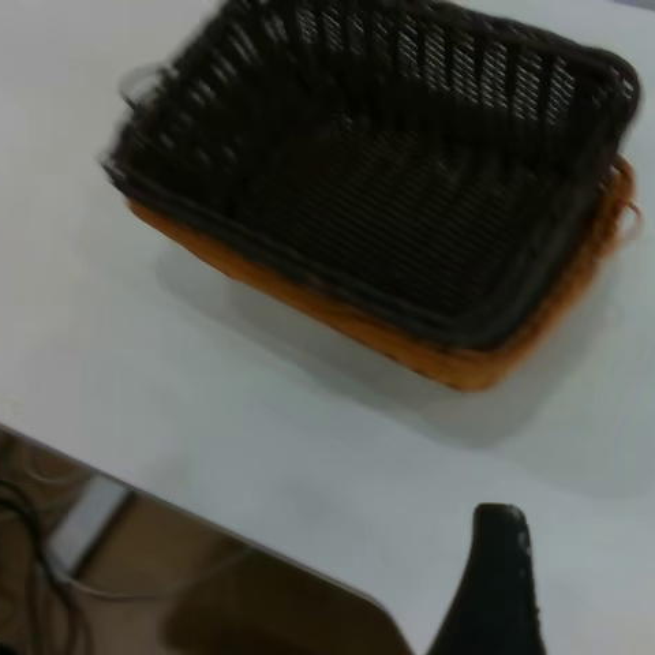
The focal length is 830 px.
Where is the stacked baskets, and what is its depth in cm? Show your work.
Pixel: (377, 191)
Edge pixels: (188, 45), (603, 259)
Span in pixels = √((603 - 188)² + (259 - 45)²) = 467 px
Physical span ≈ 30.5 cm
Depth = focal length · physical span / span in pixels = 830 · 30.5 / 467 = 54.2 cm
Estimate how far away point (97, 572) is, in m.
1.197
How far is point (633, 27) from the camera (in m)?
0.699
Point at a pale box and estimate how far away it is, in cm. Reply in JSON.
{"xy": [63, 527], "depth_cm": 123.4}
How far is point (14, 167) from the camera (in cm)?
66.8
